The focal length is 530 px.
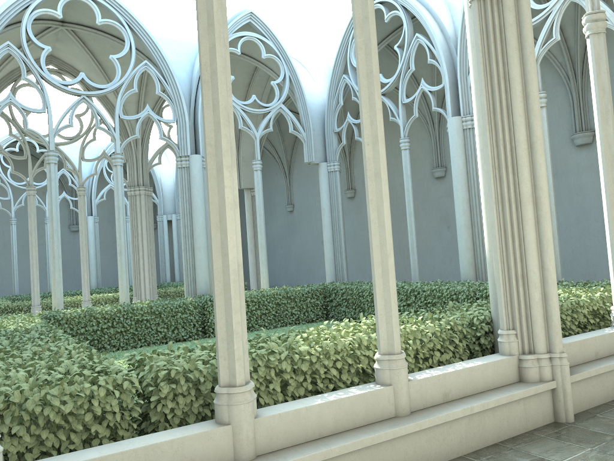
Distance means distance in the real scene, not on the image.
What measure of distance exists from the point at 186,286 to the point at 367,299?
158 inches

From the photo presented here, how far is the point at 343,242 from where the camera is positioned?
13.9 meters

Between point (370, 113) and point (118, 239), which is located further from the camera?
point (118, 239)

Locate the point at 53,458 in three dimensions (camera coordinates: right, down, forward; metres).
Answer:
(-1.35, 1.22, 2.84)

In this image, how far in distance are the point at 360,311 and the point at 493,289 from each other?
686 cm

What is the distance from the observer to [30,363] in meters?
3.87

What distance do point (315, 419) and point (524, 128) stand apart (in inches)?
123

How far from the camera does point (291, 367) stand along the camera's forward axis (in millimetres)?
3990

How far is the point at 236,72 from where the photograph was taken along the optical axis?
16424 mm

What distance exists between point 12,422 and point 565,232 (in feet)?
42.3

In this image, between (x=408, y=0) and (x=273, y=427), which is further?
(x=408, y=0)

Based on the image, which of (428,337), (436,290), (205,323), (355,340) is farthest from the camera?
(205,323)

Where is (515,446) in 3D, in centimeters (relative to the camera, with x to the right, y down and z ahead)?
(161, 167, 411)

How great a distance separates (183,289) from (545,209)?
13823 millimetres

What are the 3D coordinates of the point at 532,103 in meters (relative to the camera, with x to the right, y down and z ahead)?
(2.02, -1.13, 4.75)

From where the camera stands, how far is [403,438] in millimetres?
3713

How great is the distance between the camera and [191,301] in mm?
10850

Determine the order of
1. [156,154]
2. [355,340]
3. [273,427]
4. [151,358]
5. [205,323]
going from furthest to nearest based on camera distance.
[156,154] → [205,323] → [355,340] → [151,358] → [273,427]

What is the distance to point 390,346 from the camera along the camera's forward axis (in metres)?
3.96

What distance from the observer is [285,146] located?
23532 millimetres

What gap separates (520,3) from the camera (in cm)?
481

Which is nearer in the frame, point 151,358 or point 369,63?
point 151,358

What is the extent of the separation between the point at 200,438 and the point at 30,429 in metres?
1.02
